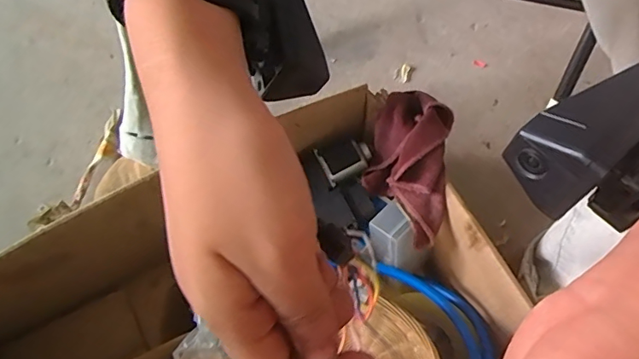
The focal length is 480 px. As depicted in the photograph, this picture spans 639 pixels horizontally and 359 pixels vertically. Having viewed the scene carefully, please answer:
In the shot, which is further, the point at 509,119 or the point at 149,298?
the point at 509,119

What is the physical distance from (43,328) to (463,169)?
597 millimetres

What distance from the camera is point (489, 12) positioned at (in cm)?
81.0

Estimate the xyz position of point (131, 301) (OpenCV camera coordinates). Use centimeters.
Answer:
(-23.8, 15.5, 59.7)

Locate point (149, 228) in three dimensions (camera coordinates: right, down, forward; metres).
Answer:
(-0.198, 0.058, 0.551)

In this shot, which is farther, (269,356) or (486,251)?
(486,251)

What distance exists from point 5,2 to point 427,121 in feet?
2.548

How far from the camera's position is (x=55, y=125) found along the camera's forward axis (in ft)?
2.387

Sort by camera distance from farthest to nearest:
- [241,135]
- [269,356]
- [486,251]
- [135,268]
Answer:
1. [135,268]
2. [486,251]
3. [269,356]
4. [241,135]

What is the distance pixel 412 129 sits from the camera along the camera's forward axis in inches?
19.96

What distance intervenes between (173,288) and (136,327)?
0.210 feet

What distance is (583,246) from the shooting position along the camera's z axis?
395 millimetres

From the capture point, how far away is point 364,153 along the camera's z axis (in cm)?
56.3

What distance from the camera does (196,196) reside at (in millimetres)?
148

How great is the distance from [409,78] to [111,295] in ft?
1.748

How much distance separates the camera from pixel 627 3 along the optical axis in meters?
0.310

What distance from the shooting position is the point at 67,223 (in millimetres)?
469

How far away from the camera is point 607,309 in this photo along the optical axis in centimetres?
11.1

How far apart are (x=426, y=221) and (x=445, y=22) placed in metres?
0.437

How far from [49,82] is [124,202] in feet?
1.296

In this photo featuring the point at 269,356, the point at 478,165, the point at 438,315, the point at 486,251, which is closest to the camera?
the point at 269,356

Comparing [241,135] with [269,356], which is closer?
[241,135]

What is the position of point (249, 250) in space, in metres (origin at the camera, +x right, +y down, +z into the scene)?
(-0.022, 0.022, 0.147)
